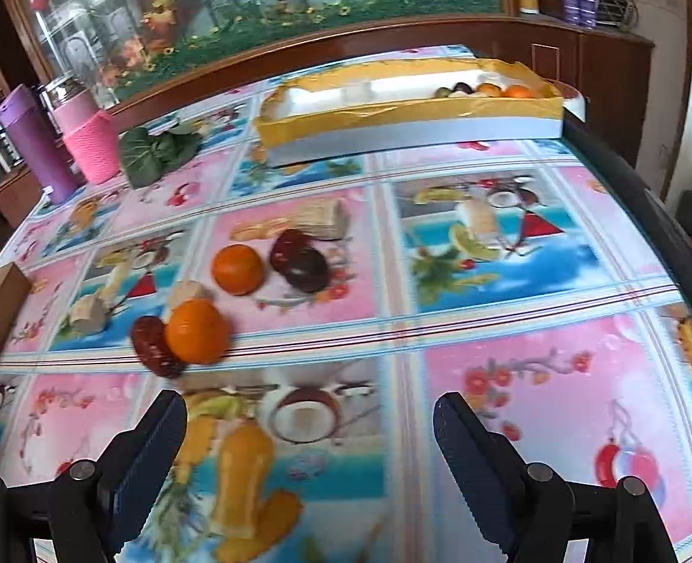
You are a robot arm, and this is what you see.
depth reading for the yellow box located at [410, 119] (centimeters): 29.0
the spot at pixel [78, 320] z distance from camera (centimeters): 21.3
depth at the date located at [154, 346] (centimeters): 18.4
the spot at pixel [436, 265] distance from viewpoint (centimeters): 21.4
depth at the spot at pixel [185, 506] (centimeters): 13.7
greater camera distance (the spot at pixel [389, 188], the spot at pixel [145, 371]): spot at pixel [389, 188]
